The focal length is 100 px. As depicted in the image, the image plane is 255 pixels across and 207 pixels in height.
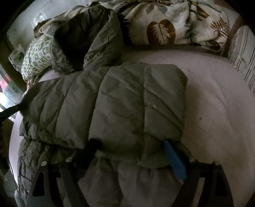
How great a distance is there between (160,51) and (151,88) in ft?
0.902

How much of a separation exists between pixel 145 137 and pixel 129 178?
0.198ft

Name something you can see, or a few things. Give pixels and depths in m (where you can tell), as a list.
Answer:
- olive quilted puffer jacket (127, 99): 0.121 m
- leaf-print blanket (167, 23)

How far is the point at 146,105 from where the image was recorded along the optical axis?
0.118 metres

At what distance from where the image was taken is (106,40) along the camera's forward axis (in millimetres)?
207

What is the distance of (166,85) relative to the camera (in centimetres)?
12.3

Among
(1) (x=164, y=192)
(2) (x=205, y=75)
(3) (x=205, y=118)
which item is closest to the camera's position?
(1) (x=164, y=192)

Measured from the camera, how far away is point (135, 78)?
0.448 ft

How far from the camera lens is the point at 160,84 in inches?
4.94

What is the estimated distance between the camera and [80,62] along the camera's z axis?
0.284 metres

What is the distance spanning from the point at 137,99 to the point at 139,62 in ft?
0.708

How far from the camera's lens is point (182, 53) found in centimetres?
27.8

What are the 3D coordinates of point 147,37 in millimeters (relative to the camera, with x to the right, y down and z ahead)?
(70, -276, 286)

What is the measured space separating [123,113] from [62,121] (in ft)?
0.330

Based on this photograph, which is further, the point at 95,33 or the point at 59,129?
the point at 95,33

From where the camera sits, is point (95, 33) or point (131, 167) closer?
point (131, 167)

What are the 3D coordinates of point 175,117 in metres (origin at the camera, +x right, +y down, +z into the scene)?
(0.056, 0.007, 0.111)

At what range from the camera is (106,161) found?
128 mm
